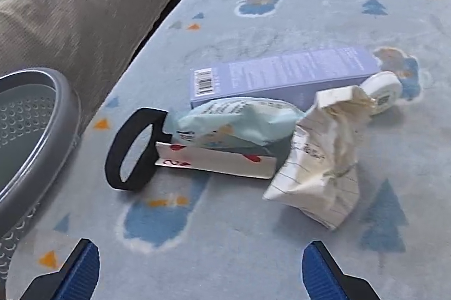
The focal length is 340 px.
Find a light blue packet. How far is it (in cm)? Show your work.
Location: (226, 124)
Edge pixels: (237, 97), (237, 150)
Apparent size = 150 − 97 = 53 px
Physical size ≈ 3.4 cm
Depth = focal length × physical size / apparent size = 340 × 3.4 / 53 = 21.8 cm
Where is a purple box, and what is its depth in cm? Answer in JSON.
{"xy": [293, 79], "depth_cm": 23.7}
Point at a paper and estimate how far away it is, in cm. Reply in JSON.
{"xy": [317, 183], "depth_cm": 16.0}
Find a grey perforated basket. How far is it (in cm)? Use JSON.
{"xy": [2, 148], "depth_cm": 42.1}
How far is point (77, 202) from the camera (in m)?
0.245
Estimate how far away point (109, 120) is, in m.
0.300
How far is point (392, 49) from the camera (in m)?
0.290
